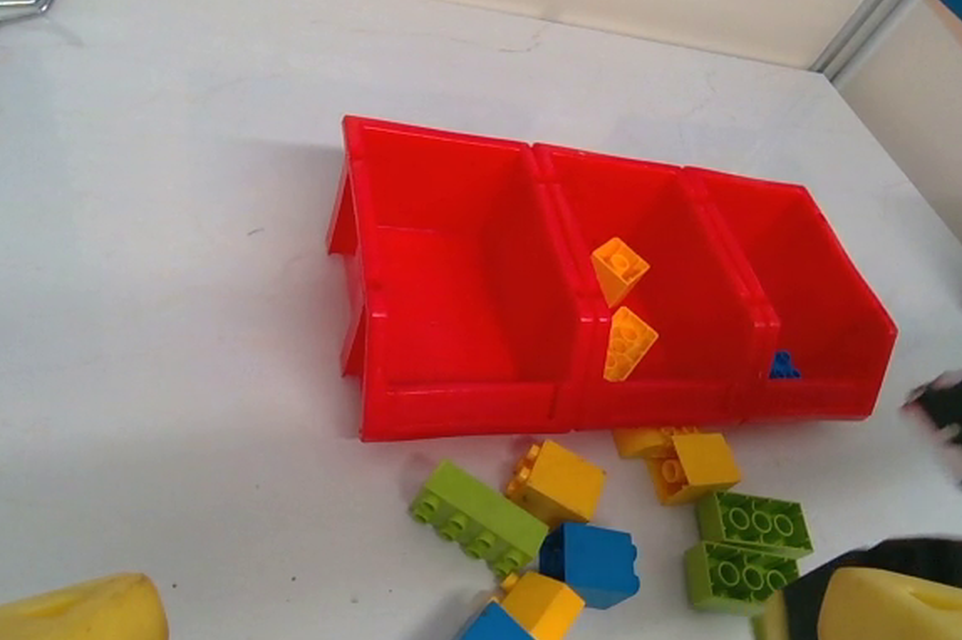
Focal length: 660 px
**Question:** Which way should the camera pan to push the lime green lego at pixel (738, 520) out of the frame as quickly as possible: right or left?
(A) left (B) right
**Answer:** A

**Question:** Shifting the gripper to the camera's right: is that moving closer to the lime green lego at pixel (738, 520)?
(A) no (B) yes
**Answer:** B

